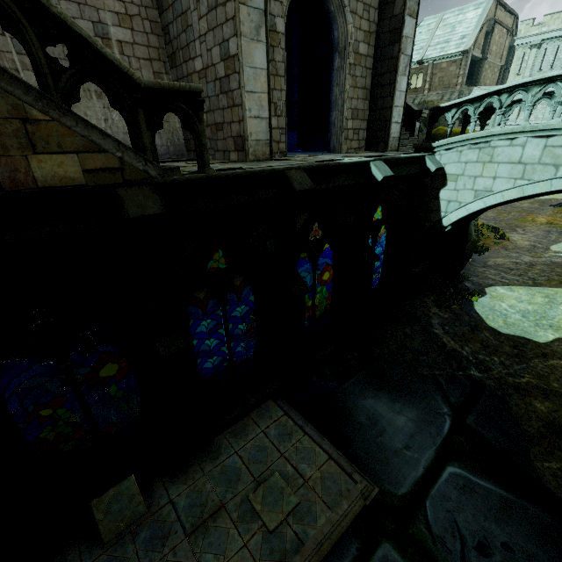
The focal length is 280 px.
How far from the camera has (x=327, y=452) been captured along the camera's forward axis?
6691mm

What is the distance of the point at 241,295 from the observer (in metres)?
29.5

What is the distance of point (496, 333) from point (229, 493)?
10729mm

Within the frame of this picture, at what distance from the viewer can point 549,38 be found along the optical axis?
3164cm

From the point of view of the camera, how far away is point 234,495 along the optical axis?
5973 mm

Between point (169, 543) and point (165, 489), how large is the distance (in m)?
1.00

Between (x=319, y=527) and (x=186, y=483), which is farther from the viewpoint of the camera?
(x=186, y=483)

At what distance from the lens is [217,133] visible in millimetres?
7941

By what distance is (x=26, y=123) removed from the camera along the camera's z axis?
130 inches

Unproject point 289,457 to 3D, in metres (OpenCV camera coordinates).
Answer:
(0.20, 4.16, 6.64)

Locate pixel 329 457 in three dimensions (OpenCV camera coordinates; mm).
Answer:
(1148, 4146, 6617)

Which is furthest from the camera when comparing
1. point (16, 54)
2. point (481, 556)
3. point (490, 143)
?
point (490, 143)

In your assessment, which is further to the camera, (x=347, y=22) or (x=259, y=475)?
(x=347, y=22)

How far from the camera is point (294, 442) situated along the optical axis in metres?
7.00

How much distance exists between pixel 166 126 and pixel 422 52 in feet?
153

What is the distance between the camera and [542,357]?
945cm

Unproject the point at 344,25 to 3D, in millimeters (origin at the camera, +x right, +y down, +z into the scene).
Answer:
(2078, -8355, 9172)

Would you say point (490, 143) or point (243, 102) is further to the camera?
point (490, 143)

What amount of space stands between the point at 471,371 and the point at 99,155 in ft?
37.2

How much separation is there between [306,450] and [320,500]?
109 cm

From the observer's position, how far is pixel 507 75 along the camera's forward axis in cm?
4391

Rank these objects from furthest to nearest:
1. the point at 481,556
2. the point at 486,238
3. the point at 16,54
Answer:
the point at 486,238, the point at 16,54, the point at 481,556

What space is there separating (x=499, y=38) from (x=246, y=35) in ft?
177
